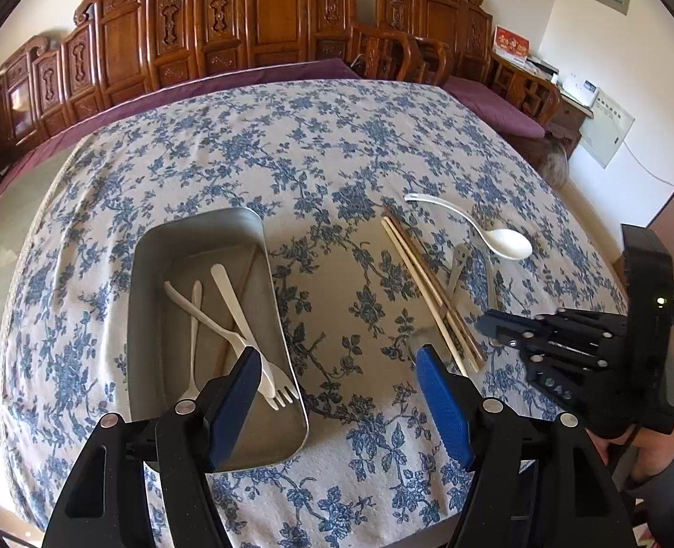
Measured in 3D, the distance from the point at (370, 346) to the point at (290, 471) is 12 centimetres.
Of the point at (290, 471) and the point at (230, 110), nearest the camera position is the point at (290, 471).
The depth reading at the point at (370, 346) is 24 centimetres.
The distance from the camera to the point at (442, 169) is 40 centimetres.
